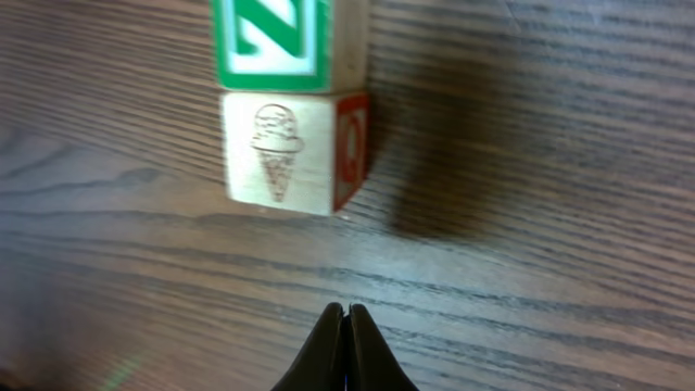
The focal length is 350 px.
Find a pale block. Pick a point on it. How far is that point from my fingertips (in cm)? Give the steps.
Where the fingertips would meet: pixel (343, 323), depth ≈ 9.5 cm
Pale block: pixel (295, 135), depth ≈ 8.4 cm
Forward = object depth - fingertip depth = 8.4 - 9.5 = -1.1 cm
Right of the fingertips ≈ -1.1 cm
Down from the fingertips ≈ -4.9 cm
Total distance = √(forward² + right² + down²) = √((-1.1)² + (-1.1)² + (-4.9)²) = 5.1 cm
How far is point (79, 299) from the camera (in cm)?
18.9
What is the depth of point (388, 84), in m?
0.103
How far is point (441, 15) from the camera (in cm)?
9.3
